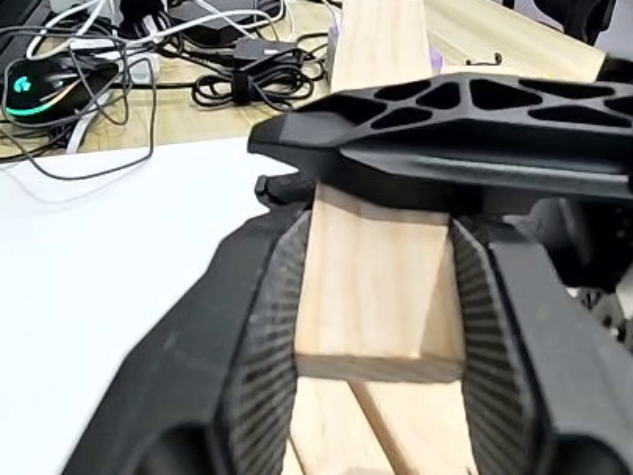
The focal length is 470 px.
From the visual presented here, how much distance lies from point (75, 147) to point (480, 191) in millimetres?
429

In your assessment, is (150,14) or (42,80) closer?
(42,80)

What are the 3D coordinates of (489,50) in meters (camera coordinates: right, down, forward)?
(0.299, -0.324, 0.769)

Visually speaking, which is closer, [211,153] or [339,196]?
[339,196]

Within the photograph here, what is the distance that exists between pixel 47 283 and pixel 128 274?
0.046 m

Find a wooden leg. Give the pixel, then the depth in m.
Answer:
(382, 30), 0.152 m

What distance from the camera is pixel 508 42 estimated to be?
2.654ft

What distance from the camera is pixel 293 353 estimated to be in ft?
0.268

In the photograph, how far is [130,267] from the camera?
343mm

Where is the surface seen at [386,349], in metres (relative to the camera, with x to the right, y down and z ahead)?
(0.012, 0.019, 0.081)

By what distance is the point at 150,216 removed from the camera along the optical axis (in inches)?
15.13

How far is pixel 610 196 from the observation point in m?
0.091

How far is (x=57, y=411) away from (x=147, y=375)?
0.241 meters

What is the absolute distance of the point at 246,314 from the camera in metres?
0.066

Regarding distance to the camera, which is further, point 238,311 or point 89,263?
point 89,263

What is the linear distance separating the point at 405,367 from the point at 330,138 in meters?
0.050

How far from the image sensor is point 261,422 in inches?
2.64

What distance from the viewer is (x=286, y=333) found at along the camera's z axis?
8.0 cm
